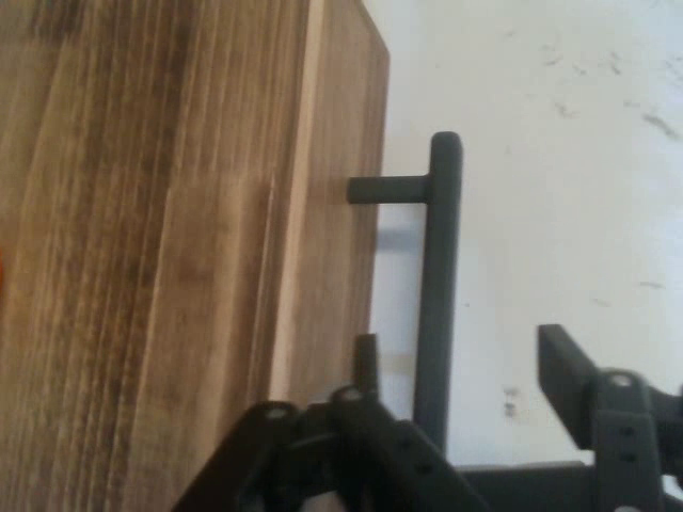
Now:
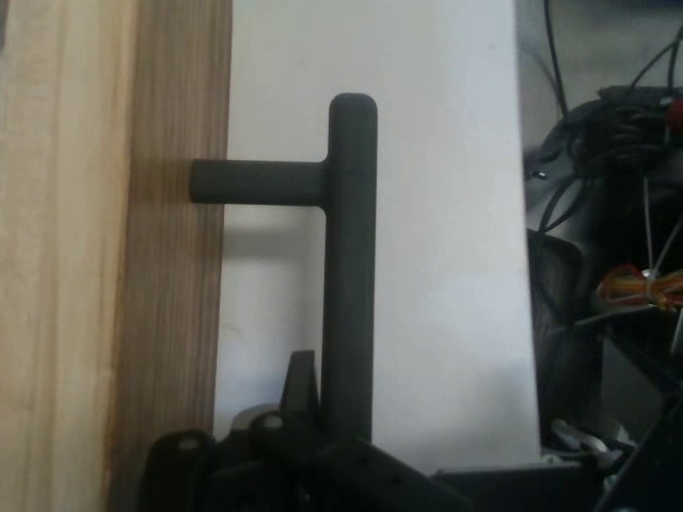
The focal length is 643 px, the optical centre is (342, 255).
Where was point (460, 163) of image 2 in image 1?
out of view
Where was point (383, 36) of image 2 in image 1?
out of view
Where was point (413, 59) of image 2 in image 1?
out of view
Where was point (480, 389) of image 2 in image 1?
out of view
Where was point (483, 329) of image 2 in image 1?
out of view
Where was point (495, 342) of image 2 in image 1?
out of view
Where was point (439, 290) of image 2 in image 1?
out of view
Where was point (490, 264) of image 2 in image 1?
out of view
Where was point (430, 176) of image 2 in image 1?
out of view
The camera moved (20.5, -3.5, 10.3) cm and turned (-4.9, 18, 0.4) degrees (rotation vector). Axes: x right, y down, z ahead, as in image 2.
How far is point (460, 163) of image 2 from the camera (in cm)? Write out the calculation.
Same point in image 1: out of view, so can't triangulate
Depth ≈ 25.1 cm
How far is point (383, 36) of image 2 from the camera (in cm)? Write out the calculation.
Same point in image 1: out of view, so can't triangulate
Depth ≈ 25.9 cm
